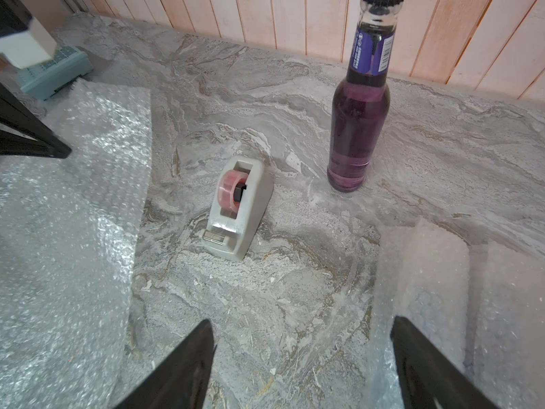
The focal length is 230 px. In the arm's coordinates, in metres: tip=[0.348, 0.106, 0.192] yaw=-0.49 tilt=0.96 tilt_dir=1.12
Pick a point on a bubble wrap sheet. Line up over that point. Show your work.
Bubble wrap sheet: at (67, 206)
Where the gripper would land: (316, 333)
Gap right in the picture: about -0.367 m
Gap up in the picture: about 0.153 m
Picture right, in the arm's axes = (cos(yaw), sin(yaw)) = (cos(-0.49), sin(-0.49)) = (0.882, -0.471)
Picture up, in the arm's axes = (-sin(yaw), cos(yaw)) = (0.471, 0.882)
Move = gap right * picture right + gap up * picture up = -0.367 * (0.882, -0.471) + 0.153 * (0.471, 0.882) = (-0.252, 0.308) m
Target = tip + move = (0.348, 0.106) + (-0.252, 0.308) = (0.096, 0.414) m
Length of the move = sqrt((-0.252)^2 + 0.308^2) = 0.398 m
Lined up already (within 0.02 m)? 0.398 >= 0.02, so no
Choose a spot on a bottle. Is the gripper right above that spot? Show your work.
Bottle: at (360, 100)
Where the gripper would land: (316, 333)
Gap right in the picture: about 0.044 m
Gap up in the picture: about 0.163 m
Picture right, in the arm's axes = (cos(yaw), sin(yaw)) = (cos(-0.49), sin(-0.49)) = (0.882, -0.471)
Picture up, in the arm's axes = (-sin(yaw), cos(yaw)) = (0.471, 0.882)
Move = gap right * picture right + gap up * picture up = 0.044 * (0.882, -0.471) + 0.163 * (0.471, 0.882) = (0.116, 0.123) m
Target = tip + move = (0.348, 0.106) + (0.116, 0.123) = (0.464, 0.229) m
Length of the move = sqrt(0.116^2 + 0.123^2) = 0.169 m
Lined up (within 0.02 m)? 0.169 >= 0.02, so no
